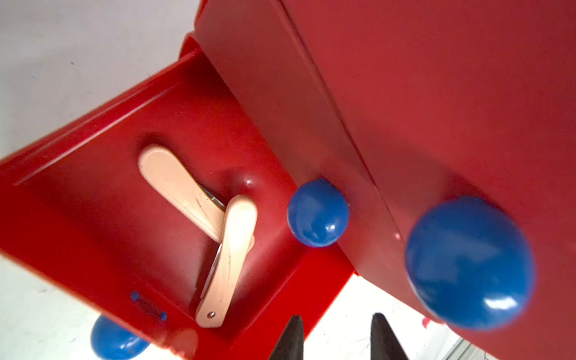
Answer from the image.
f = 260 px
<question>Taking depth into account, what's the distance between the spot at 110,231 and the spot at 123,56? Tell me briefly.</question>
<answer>~10.2 centimetres</answer>
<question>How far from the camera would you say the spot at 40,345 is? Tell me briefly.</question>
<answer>Its depth is about 17.3 centimetres.</answer>
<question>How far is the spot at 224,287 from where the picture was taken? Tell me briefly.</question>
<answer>Roughly 21.0 centimetres from the viewpoint.</answer>
